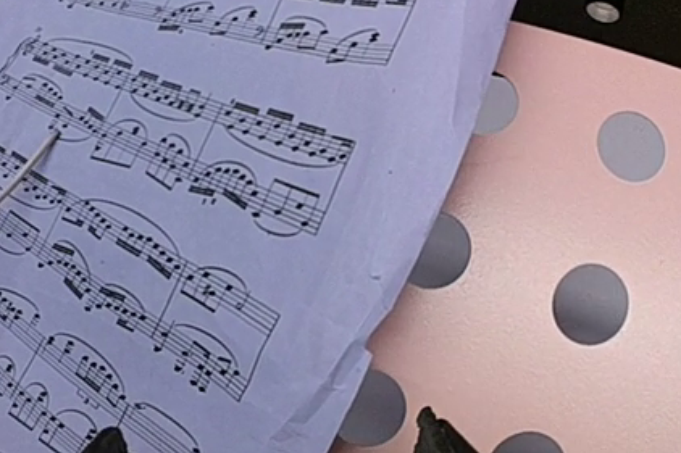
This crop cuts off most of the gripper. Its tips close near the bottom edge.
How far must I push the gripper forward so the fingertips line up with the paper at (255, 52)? 9.5 centimeters
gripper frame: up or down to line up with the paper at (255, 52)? up
